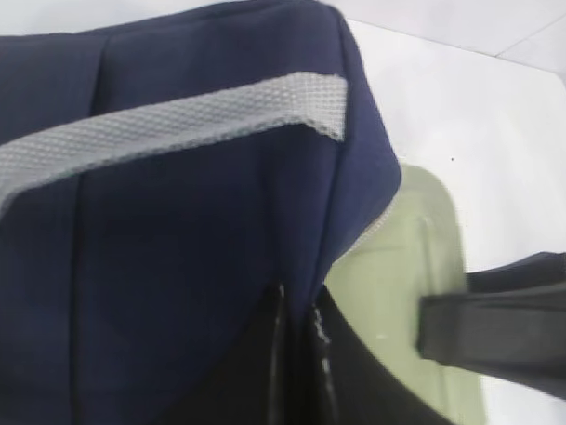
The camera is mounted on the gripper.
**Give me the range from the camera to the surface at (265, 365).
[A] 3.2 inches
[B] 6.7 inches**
A

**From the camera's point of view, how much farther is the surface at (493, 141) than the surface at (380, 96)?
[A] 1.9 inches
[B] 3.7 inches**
B

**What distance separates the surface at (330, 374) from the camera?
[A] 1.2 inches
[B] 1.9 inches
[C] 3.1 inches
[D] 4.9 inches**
C

